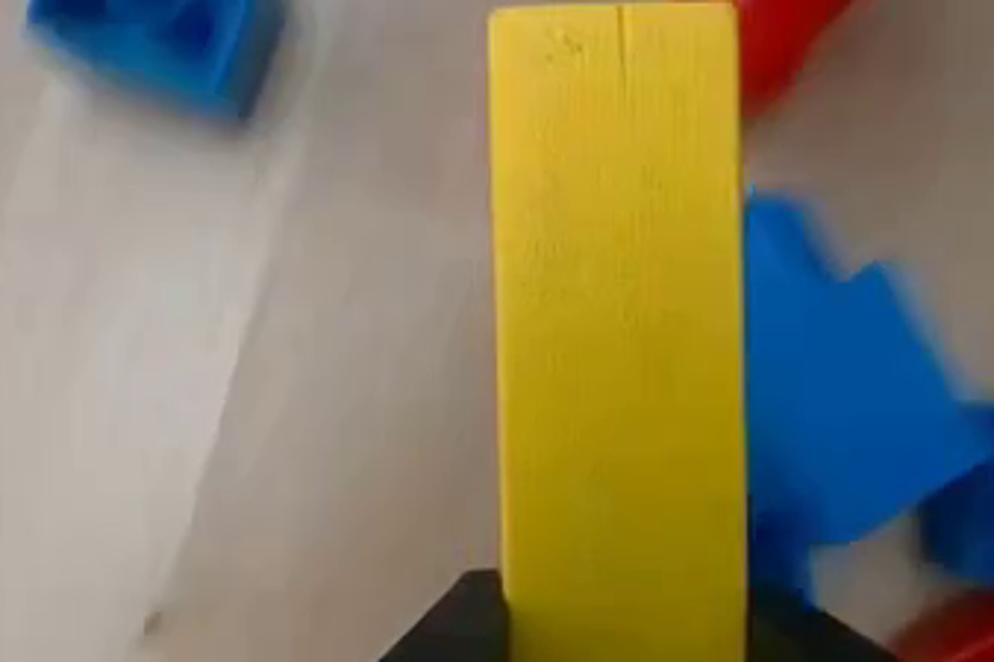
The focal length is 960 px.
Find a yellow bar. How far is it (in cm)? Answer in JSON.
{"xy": [616, 372], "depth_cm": 9.5}
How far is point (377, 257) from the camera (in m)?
0.177
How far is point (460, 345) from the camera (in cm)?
17.9
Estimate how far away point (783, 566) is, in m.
0.164
